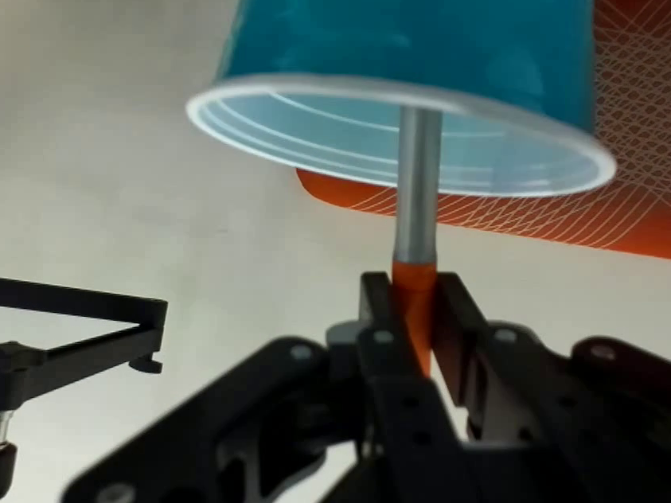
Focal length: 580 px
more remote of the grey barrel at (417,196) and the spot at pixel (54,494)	spot at pixel (54,494)
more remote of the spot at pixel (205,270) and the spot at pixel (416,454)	spot at pixel (205,270)
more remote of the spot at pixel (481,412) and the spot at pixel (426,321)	spot at pixel (426,321)
